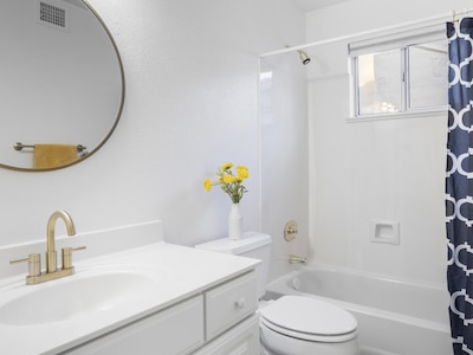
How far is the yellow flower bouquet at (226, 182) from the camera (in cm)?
179.8
